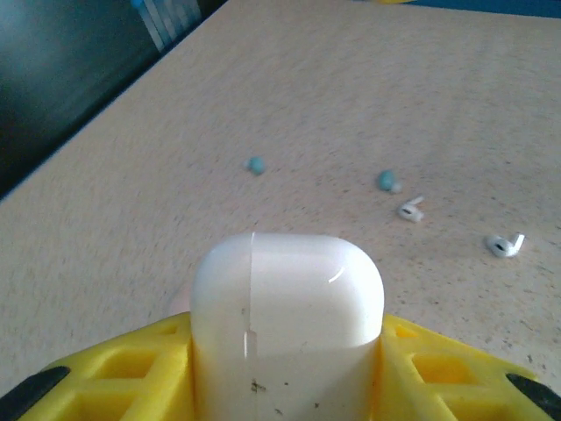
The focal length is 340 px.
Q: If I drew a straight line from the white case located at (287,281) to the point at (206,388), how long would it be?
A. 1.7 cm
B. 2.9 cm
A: B.
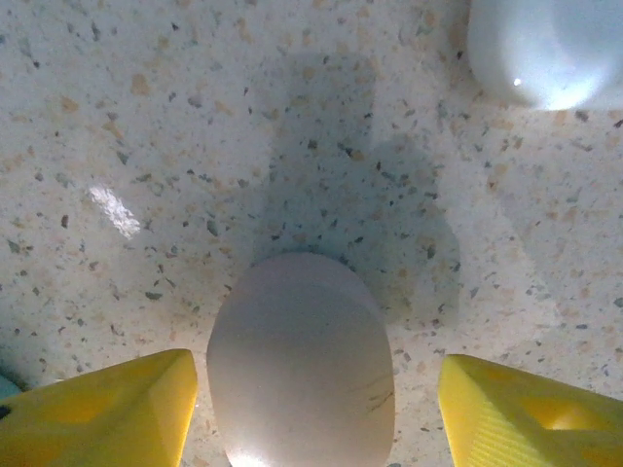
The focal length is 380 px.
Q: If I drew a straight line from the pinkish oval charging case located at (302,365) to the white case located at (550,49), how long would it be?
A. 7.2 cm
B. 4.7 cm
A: A.
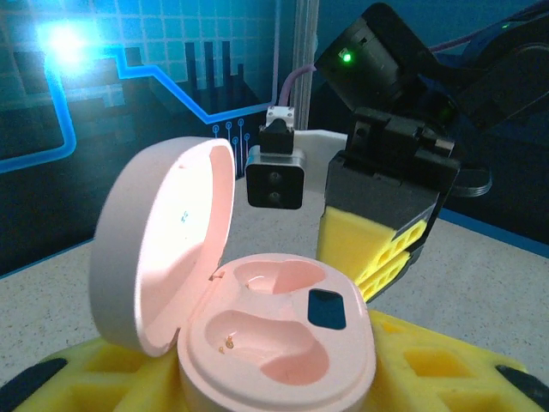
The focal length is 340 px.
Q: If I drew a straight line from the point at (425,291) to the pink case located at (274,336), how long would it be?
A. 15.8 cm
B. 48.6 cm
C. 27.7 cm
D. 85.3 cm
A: B.
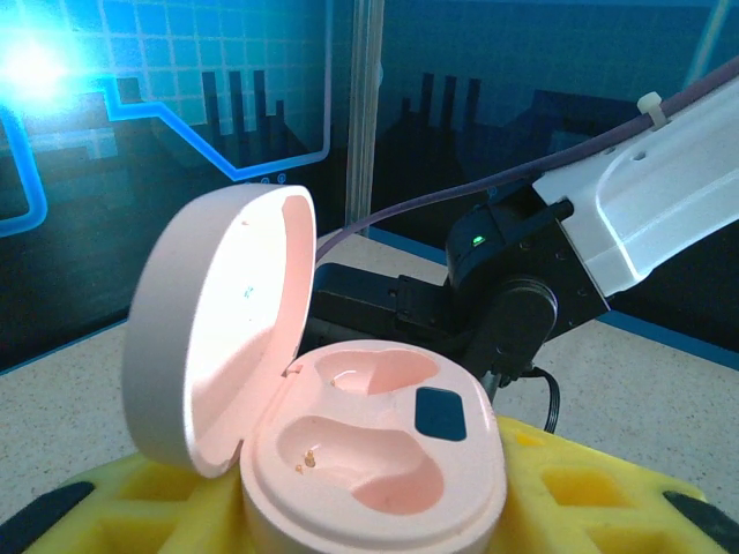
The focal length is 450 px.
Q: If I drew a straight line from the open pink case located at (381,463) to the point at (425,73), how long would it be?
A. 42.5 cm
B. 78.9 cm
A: B.
